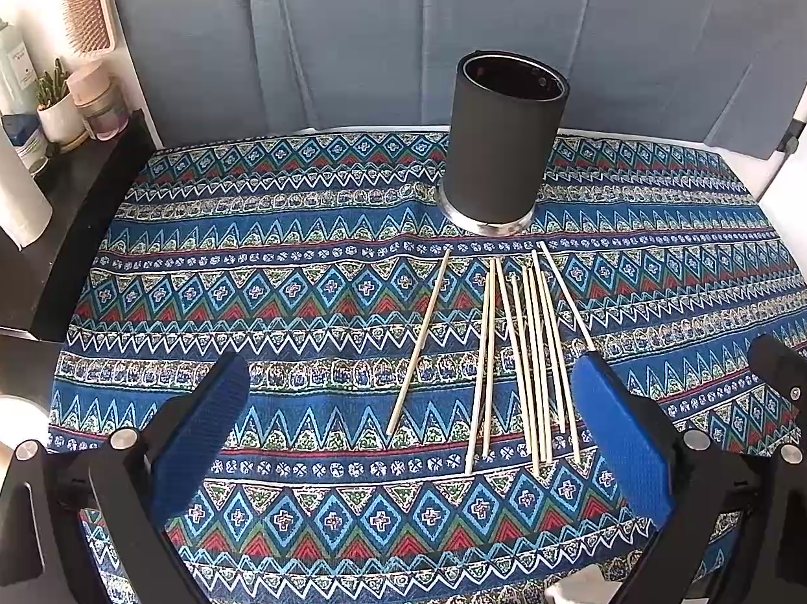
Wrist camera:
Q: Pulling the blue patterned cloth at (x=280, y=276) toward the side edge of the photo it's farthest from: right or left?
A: right
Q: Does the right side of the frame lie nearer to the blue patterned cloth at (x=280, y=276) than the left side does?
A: no
